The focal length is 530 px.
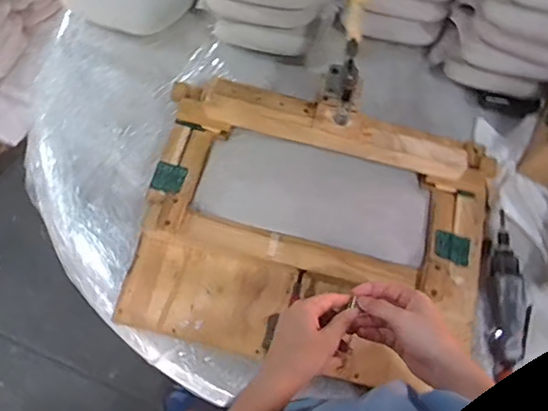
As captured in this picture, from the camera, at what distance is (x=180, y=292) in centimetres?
81.5

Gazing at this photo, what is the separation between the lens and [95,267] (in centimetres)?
84.4

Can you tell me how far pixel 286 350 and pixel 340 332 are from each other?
75 mm

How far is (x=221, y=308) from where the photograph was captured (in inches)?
31.35

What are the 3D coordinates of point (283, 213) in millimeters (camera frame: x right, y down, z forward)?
(15, 12, 819)

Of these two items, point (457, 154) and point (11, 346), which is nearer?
point (457, 154)

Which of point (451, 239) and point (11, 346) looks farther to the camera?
point (11, 346)

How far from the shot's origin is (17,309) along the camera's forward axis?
159.2cm

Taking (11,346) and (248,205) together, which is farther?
(11,346)

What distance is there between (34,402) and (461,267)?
1.290 m

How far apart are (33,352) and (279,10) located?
4.090 ft

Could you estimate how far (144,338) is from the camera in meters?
0.812

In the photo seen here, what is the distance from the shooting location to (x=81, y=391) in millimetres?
1523

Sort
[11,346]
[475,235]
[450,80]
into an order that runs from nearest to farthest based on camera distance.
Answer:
[475,235]
[450,80]
[11,346]

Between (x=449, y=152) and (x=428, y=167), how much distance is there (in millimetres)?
39

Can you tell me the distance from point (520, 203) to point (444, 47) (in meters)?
0.307

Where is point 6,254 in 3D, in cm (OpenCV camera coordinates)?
(-81.5, 15.0, 161.4)

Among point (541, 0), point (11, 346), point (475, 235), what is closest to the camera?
point (541, 0)

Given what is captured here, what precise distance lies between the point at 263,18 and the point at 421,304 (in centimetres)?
55.3

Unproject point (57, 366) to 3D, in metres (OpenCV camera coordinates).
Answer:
(-0.633, 0.471, 1.553)

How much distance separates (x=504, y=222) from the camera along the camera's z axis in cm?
85.8

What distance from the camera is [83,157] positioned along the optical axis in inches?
35.51

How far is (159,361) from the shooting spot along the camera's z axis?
0.816 metres
